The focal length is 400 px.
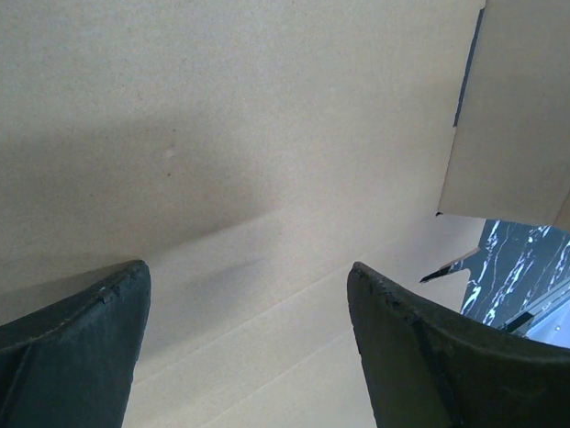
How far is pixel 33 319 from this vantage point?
3.34 inches

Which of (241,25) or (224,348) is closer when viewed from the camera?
(241,25)

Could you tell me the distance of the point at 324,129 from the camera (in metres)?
0.173

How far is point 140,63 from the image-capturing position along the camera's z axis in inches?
4.54

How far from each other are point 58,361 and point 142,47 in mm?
88

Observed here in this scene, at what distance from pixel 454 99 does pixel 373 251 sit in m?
0.094

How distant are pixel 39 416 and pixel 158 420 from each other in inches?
5.39

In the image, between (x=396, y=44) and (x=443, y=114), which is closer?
(x=396, y=44)

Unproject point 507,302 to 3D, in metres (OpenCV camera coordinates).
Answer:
(0.252, 0.101, 0.469)

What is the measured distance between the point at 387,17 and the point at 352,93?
32mm

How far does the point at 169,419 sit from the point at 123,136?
14.7 centimetres

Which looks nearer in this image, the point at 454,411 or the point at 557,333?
the point at 454,411

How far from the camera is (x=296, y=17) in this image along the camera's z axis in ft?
0.463

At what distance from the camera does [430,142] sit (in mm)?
226

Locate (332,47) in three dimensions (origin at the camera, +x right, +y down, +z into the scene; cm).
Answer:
(1.8, -6.5, 15.7)

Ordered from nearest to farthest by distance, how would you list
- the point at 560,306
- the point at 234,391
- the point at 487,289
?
1. the point at 234,391
2. the point at 487,289
3. the point at 560,306

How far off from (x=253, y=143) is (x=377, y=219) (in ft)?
0.336

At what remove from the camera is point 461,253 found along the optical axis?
0.320 meters

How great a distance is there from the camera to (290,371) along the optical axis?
0.243 meters

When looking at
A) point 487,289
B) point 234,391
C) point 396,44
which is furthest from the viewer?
point 487,289

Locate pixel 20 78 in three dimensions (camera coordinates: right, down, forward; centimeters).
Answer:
(-6.9, -3.5, 9.8)

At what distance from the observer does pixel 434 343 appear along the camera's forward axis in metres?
0.080

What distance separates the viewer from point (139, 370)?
167mm
